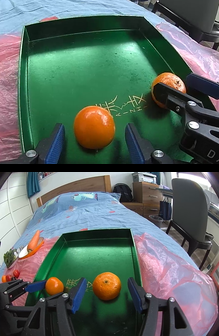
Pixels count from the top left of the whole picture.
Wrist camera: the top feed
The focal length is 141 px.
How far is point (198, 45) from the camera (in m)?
0.206
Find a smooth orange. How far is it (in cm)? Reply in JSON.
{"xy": [94, 127], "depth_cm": 10.9}
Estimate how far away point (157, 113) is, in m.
0.155
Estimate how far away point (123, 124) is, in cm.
14.5
